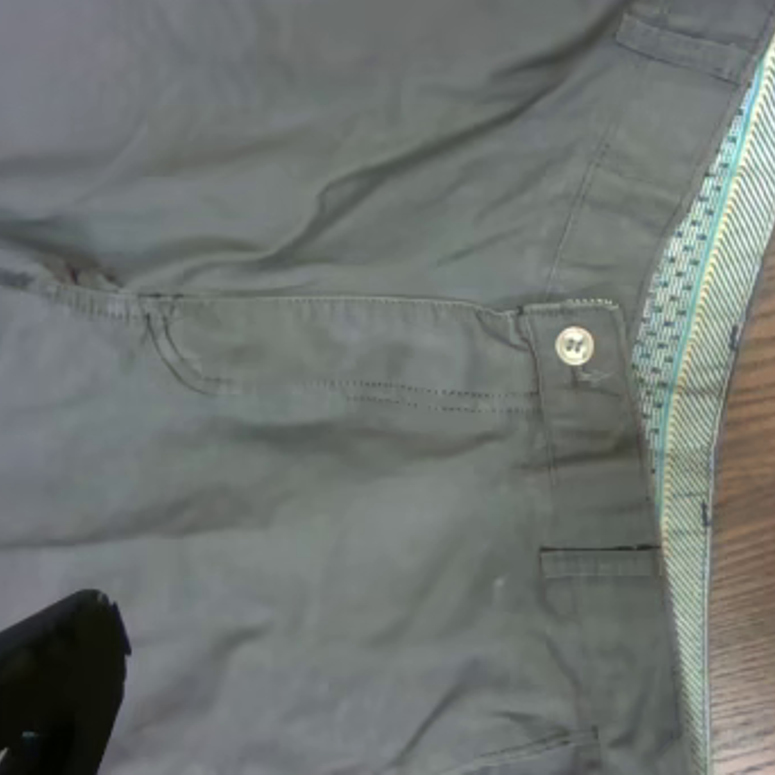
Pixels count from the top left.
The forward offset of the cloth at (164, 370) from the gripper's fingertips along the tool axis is 23.8 cm.
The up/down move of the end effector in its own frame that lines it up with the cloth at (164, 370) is 7.4 cm down.
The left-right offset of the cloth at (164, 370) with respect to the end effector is 14.3 cm left.
